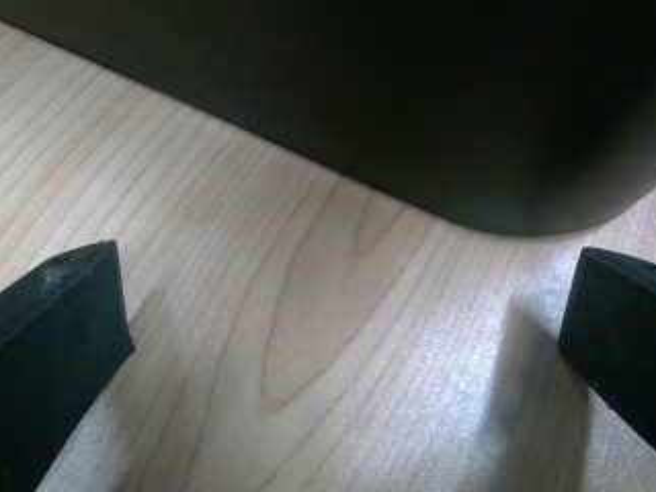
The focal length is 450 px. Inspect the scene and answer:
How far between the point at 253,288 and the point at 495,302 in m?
0.054

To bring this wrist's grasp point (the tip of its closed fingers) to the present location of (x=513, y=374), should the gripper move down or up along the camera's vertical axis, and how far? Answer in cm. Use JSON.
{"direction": "down", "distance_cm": 1.9}

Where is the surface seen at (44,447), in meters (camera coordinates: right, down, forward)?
(-0.040, 0.029, 0.060)

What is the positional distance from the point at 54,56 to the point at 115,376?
0.319 feet

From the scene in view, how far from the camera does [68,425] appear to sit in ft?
0.215

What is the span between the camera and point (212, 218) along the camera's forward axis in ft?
0.347

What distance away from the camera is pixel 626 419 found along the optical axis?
7.5 cm

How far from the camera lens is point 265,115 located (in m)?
0.106

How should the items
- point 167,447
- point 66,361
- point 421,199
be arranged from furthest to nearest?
point 421,199 > point 167,447 > point 66,361

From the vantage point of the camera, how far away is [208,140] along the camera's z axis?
0.379 feet

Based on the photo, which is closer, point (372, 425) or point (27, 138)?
point (372, 425)

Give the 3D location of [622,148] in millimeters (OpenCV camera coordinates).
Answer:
(48, -16, 76)

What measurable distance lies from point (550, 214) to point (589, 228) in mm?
21

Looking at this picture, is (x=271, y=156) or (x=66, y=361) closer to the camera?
(x=66, y=361)

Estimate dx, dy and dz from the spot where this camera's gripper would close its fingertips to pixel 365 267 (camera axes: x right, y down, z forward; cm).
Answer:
(0.6, -0.3, -1.1)

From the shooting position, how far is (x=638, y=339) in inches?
2.81

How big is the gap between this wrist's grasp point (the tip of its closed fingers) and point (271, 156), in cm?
3.5

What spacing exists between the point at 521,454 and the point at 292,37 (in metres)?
0.091

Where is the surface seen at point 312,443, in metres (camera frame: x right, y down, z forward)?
(-0.003, 0.039, 0.087)

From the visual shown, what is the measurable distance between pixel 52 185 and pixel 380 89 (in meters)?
0.084

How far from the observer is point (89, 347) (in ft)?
0.229

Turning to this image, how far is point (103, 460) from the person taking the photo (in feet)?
0.271

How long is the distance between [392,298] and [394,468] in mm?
34

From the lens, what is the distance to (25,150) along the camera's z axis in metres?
0.111

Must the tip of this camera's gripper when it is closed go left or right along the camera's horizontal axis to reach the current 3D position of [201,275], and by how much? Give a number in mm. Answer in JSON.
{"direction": "left", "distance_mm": 31}

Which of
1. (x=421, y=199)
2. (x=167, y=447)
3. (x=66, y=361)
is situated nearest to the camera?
(x=66, y=361)
